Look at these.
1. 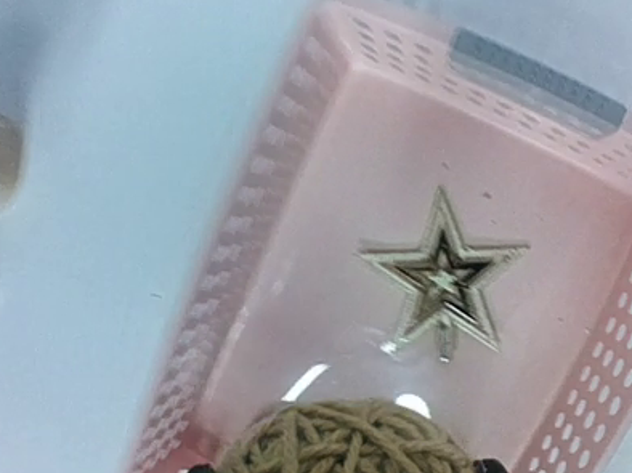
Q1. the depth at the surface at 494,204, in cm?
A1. 29.3 centimetres.

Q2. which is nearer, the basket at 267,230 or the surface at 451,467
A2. The surface at 451,467.

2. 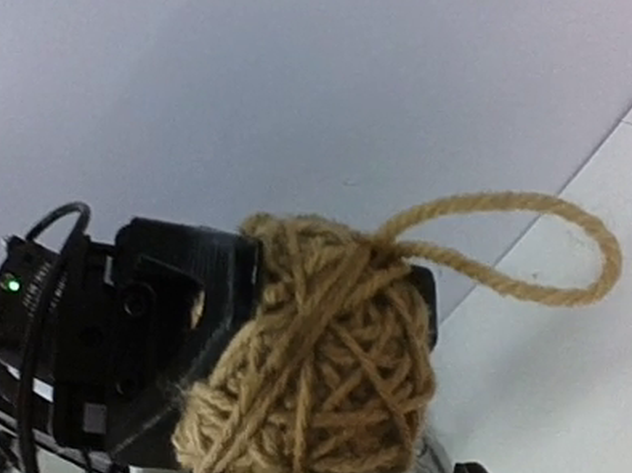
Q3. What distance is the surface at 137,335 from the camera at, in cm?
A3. 14.7 centimetres.

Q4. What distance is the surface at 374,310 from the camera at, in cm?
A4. 9.2 centimetres.

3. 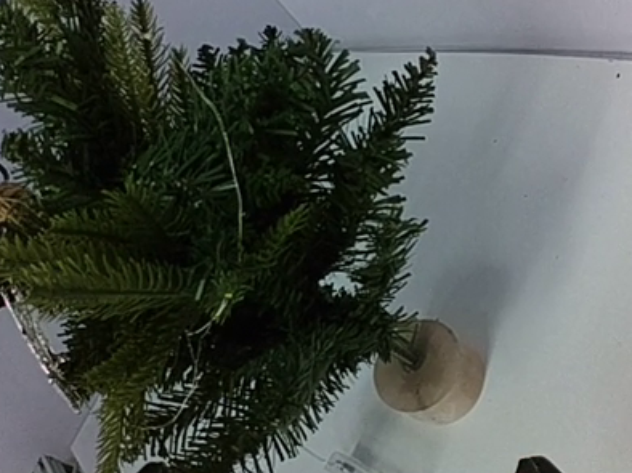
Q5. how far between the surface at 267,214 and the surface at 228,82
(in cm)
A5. 5.3 centimetres.

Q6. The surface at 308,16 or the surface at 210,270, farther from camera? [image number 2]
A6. The surface at 308,16.

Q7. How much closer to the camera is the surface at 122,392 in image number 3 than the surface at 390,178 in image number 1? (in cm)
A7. 12.3 centimetres.

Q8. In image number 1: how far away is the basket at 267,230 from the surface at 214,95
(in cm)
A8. 9.1 centimetres.

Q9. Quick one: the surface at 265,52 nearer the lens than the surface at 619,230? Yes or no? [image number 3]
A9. Yes.

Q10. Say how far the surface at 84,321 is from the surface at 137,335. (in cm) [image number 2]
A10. 2.1 centimetres.

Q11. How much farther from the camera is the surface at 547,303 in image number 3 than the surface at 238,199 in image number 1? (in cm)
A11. 16.2 centimetres.

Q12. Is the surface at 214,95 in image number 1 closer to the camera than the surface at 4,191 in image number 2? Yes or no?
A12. Yes.

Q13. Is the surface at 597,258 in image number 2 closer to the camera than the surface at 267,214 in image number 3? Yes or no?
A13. No.

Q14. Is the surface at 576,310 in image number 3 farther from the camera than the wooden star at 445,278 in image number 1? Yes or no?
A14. Yes.

